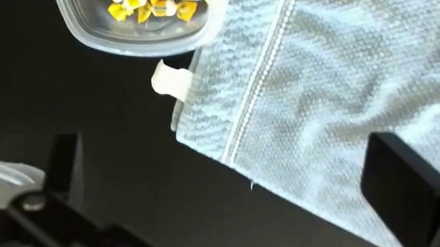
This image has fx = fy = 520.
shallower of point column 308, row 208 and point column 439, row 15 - point column 439, row 15
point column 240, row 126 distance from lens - 54cm
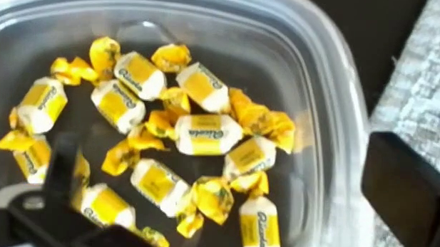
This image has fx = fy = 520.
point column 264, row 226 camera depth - 22cm
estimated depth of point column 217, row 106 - 23cm
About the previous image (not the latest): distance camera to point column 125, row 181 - 63cm
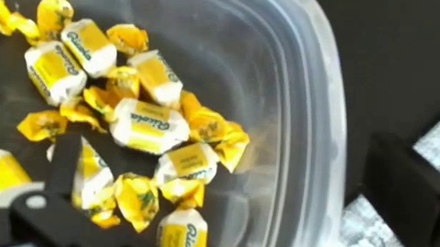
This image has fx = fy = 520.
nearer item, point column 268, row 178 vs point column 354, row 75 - point column 268, row 178
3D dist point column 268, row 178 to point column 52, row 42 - 10cm
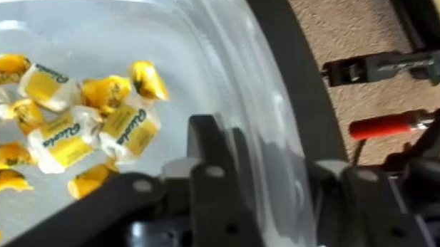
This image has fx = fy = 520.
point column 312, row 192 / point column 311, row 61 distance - 28cm
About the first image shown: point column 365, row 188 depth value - 17cm
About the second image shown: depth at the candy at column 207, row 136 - 22cm
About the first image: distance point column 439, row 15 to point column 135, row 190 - 37cm
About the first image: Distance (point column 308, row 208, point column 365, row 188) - 40cm
